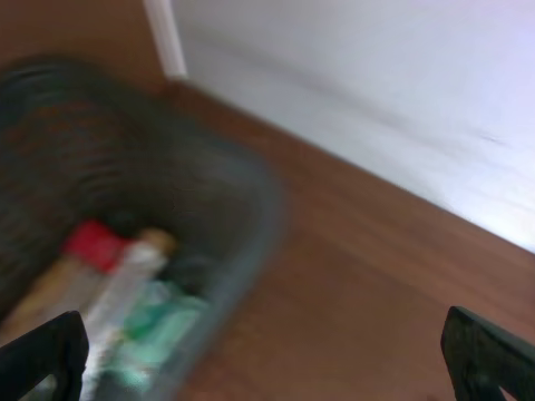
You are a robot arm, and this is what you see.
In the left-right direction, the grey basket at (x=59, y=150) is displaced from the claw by 23.0 cm left.
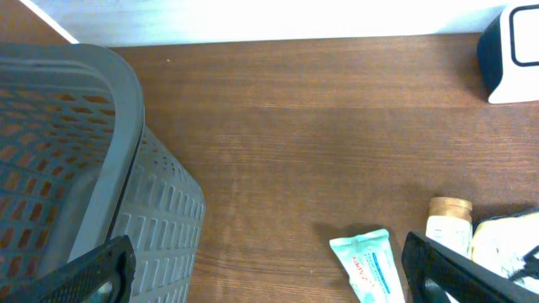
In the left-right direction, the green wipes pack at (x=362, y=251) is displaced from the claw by 12.2 cm right.
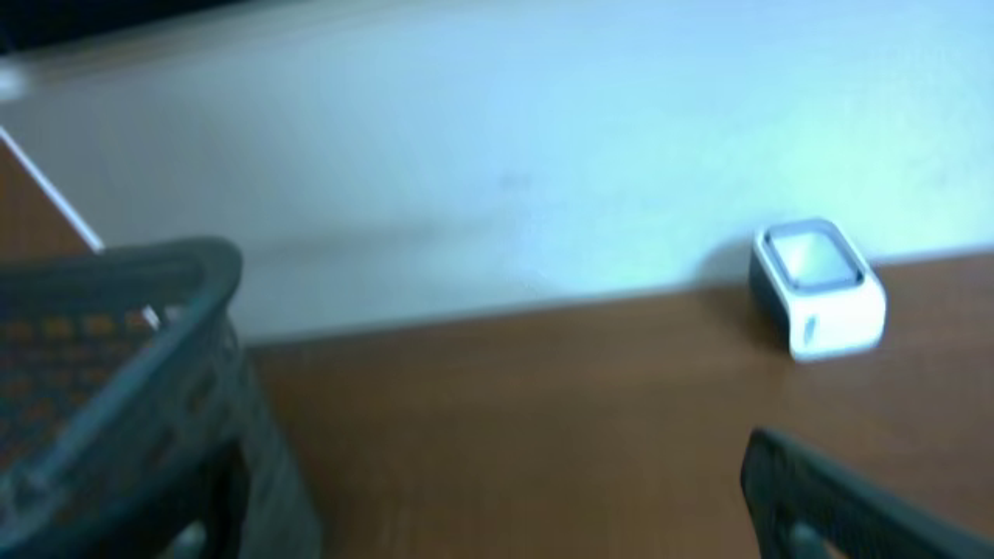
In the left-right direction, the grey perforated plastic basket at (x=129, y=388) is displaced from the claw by 14.9 cm left.
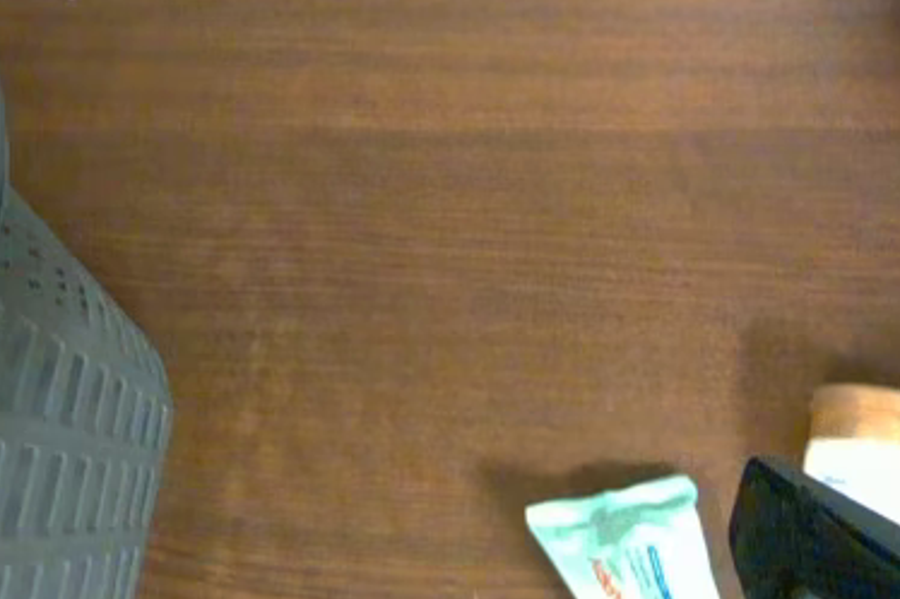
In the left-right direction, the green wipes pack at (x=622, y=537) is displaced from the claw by 12.4 cm right.
